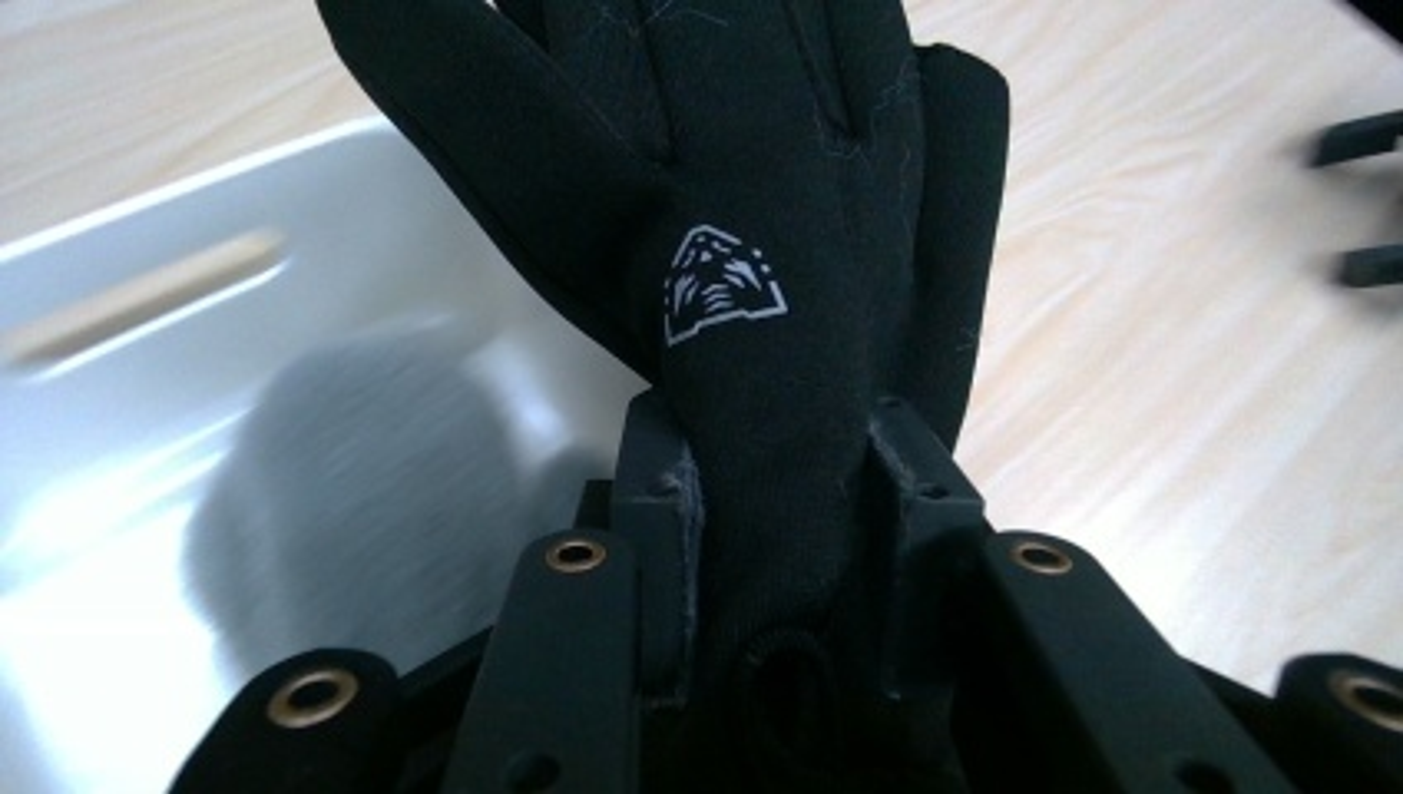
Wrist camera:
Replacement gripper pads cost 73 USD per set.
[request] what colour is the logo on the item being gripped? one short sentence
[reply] The logo is white.
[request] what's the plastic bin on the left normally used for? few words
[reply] Holding or storing items
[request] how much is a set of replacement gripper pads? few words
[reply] 73 USD per set
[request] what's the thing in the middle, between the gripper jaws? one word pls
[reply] Glove
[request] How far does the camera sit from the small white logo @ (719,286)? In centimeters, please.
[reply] 9.7 centimeters, roughly.
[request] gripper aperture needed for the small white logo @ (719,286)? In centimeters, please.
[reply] I'd put it at 1.4 centimeters.
